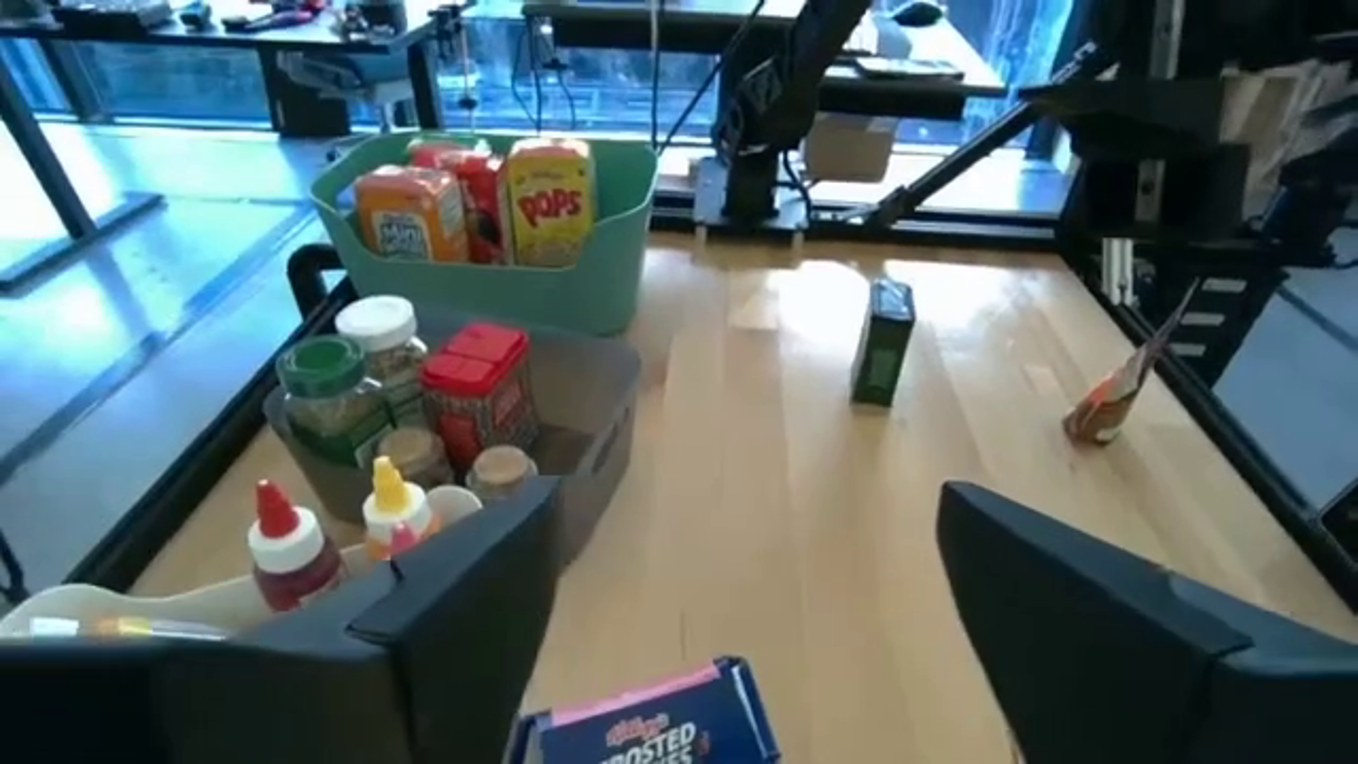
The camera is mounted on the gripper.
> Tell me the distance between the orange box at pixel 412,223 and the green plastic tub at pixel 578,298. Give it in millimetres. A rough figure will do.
146 millimetres
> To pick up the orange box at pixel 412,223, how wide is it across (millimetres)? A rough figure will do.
Probably around 82 millimetres.
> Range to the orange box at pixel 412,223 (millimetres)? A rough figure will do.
Its depth is about 552 millimetres.
